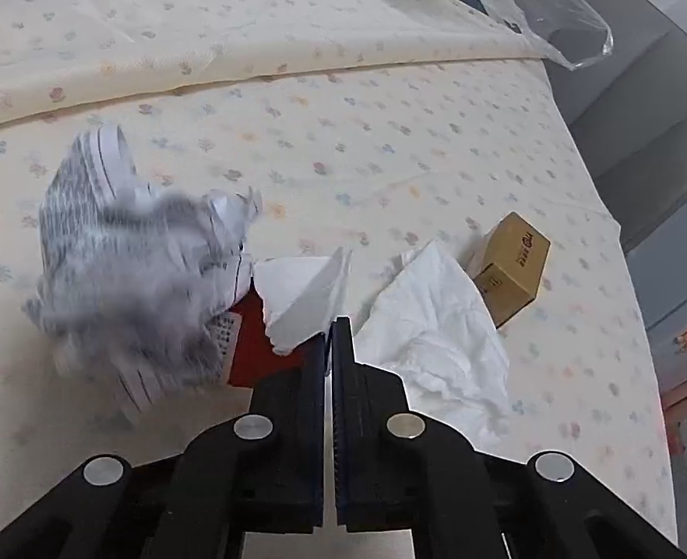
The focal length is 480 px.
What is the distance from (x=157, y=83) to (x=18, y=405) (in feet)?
0.520

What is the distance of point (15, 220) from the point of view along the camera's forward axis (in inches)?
5.73

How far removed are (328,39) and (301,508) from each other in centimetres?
27.3

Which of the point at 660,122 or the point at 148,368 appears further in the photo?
the point at 660,122

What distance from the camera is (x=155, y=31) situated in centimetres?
23.2

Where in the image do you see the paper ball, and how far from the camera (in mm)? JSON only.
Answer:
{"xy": [136, 291], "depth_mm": 99}

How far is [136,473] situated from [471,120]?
320 mm

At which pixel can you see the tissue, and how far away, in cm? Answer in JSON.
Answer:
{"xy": [432, 337], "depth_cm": 16.8}

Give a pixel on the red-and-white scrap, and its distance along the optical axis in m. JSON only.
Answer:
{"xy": [296, 295], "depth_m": 0.121}

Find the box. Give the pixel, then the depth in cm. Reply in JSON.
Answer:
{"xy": [510, 263], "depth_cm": 19.6}

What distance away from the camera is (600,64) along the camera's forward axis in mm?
651

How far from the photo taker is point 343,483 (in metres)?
0.074

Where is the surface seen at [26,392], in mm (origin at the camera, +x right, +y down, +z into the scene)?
(-96, 38, 121)

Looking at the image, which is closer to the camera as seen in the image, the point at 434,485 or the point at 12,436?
the point at 434,485

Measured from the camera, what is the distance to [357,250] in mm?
209

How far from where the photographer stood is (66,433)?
121 mm

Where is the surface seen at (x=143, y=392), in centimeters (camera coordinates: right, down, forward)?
(-5.1, 3.0, 11.4)

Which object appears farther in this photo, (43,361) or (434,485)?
(43,361)

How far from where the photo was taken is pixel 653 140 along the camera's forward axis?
58.1cm

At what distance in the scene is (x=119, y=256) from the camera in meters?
0.097

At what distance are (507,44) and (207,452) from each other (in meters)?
0.481
